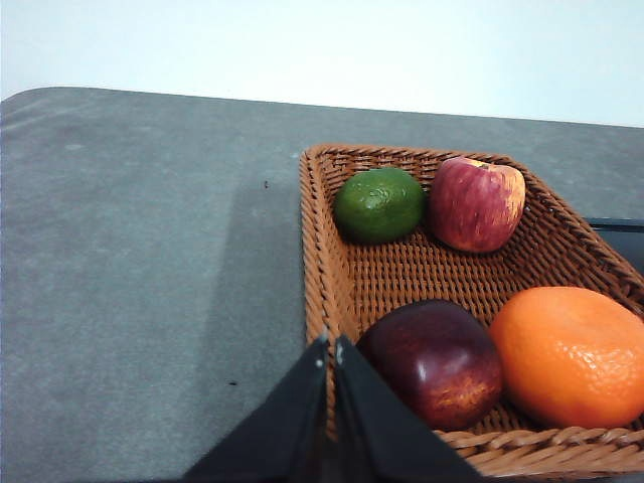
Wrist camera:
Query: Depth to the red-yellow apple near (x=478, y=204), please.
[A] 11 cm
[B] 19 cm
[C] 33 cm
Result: C
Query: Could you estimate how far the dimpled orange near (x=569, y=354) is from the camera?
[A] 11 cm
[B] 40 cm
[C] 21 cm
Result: C
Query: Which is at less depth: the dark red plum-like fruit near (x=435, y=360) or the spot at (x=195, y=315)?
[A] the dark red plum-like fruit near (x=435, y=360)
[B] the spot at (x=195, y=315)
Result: A
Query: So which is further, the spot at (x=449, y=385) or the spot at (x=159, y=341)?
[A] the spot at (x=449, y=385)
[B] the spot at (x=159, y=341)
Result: B
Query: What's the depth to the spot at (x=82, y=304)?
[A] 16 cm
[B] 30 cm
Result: B
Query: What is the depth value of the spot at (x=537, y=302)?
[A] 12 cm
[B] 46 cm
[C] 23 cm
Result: C
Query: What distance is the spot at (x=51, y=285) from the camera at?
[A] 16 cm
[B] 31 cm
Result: B
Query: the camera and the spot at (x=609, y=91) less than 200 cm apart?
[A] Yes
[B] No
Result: A
